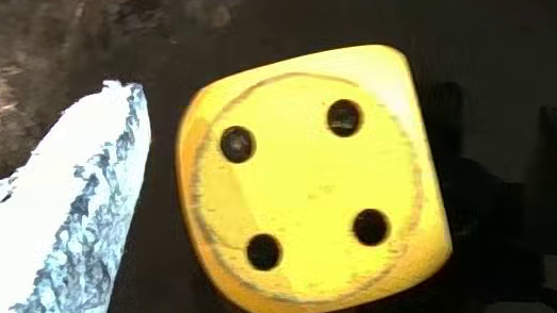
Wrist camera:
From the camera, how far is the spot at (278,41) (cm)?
Looks like 19.3 centimeters.
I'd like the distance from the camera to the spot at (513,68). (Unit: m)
Somewhere near 0.183 meters.
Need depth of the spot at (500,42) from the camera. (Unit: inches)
About 7.2 inches.
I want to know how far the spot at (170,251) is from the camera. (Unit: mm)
196 millimeters from the camera.
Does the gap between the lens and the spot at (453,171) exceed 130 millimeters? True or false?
true
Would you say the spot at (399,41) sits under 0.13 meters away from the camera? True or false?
false
